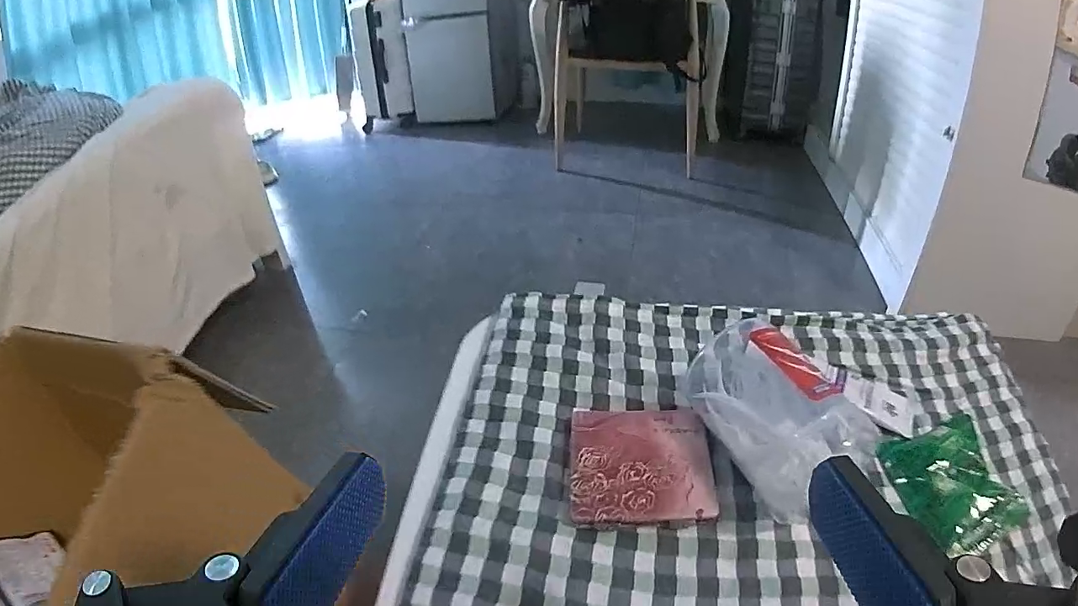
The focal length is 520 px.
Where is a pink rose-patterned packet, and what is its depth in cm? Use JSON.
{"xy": [642, 467], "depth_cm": 24.6}
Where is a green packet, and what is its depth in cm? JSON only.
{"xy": [953, 488], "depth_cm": 21.3}
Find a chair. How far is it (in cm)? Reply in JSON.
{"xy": [623, 63], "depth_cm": 146.5}
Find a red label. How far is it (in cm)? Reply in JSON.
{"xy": [795, 361], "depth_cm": 22.9}
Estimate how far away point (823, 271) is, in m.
1.299
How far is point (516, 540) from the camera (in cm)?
21.9
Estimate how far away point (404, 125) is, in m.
2.261
